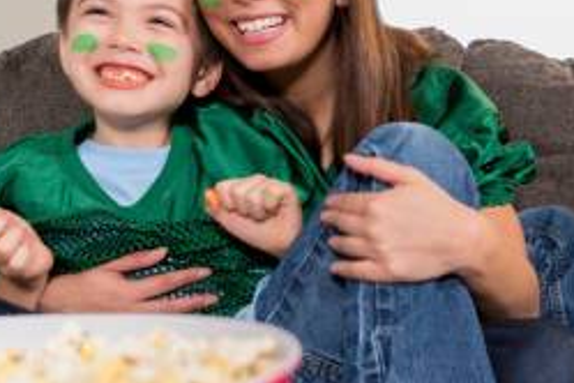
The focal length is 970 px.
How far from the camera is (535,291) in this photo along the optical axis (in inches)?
45.9

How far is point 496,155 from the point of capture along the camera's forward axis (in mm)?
1279

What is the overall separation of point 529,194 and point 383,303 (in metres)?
0.68

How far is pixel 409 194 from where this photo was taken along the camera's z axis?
98 cm

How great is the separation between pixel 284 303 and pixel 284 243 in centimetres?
18

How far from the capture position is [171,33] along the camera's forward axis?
131 centimetres

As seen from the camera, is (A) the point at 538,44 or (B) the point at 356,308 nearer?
(B) the point at 356,308

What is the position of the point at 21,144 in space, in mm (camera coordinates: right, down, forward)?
(-353, -61, 1412)

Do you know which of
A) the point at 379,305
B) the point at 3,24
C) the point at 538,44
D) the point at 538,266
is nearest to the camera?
the point at 379,305

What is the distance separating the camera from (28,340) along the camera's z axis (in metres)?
0.52

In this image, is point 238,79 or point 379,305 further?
point 238,79

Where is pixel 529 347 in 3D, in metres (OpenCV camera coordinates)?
(0.27, 0.17, 1.04)

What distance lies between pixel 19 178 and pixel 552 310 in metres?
0.71

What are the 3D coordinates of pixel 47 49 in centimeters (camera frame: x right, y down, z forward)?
(-40, -24, 179)

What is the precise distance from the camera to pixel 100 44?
1.29 m

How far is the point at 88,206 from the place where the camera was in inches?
51.4

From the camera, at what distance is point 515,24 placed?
5065 mm

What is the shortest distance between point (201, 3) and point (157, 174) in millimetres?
230

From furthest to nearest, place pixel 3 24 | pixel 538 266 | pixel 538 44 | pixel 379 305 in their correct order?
pixel 538 44, pixel 3 24, pixel 538 266, pixel 379 305

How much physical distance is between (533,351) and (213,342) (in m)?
0.68

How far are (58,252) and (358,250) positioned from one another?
0.50m

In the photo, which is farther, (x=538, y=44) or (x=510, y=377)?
(x=538, y=44)

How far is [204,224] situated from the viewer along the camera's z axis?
1288 millimetres
